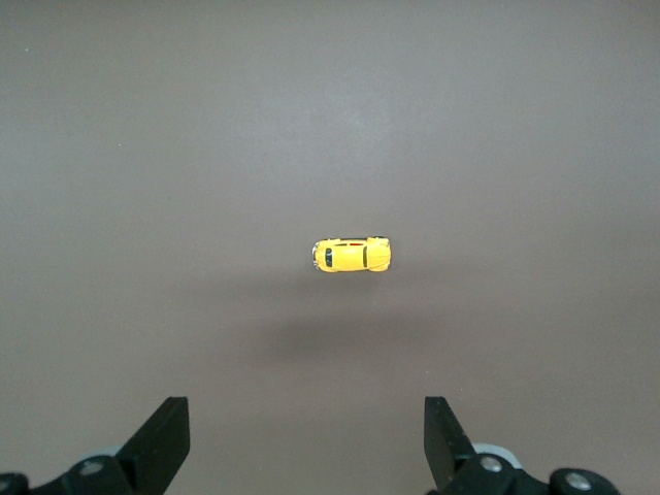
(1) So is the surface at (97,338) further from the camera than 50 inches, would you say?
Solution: no
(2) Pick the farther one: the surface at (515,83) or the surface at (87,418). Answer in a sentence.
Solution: My answer is the surface at (87,418).
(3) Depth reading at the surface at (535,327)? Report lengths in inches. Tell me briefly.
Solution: Close to 23.4 inches.
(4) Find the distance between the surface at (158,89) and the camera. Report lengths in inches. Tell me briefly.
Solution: Roughly 21.6 inches.
